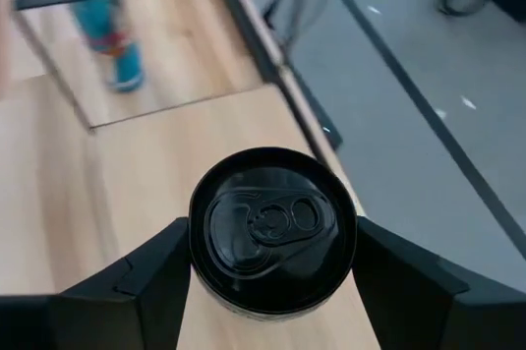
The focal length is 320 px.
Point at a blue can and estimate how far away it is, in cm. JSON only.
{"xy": [99, 12], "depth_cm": 28.8}
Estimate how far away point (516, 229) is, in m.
1.285
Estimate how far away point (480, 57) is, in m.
1.695
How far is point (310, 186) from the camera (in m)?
0.105
